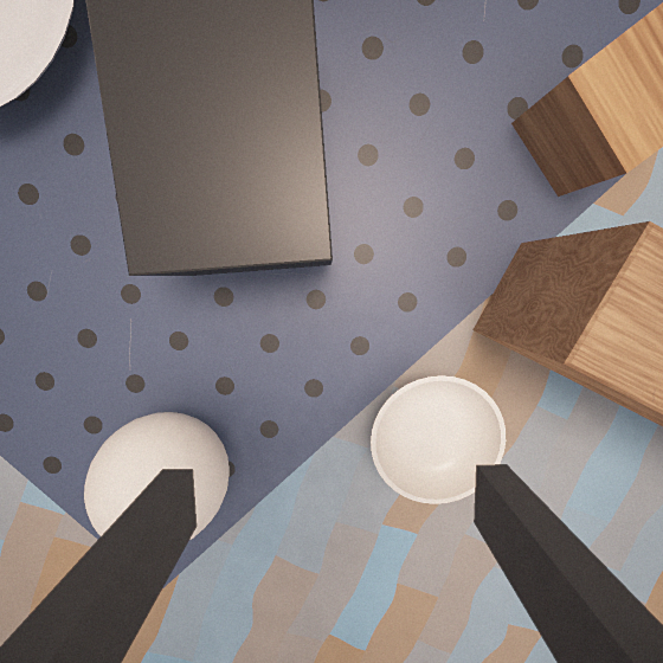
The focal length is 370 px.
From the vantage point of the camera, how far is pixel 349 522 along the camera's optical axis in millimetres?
255

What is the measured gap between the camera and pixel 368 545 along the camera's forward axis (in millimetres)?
257

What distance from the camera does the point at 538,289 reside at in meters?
0.184

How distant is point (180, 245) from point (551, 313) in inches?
6.43

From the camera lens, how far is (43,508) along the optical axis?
0.250 m

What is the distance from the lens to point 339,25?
20.7 cm

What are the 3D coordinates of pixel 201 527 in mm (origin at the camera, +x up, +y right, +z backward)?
(-104, -69, -196)

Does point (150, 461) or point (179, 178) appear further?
point (150, 461)

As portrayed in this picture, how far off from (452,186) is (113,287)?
0.708 feet

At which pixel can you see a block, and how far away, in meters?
[602, 113], 0.167 meters

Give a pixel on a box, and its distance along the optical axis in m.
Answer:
(213,133), 0.146 m

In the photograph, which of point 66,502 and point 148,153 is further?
point 66,502

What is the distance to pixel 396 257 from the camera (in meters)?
0.227

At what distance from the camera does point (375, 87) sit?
0.212 m

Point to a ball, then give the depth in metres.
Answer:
(147,457), 0.179 metres

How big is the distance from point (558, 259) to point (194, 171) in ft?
0.559

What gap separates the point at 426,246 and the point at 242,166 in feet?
0.404

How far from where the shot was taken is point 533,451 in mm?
248

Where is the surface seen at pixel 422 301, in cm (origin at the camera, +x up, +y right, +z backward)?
(1.9, 5.7, -23.1)

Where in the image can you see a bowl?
(437, 438)
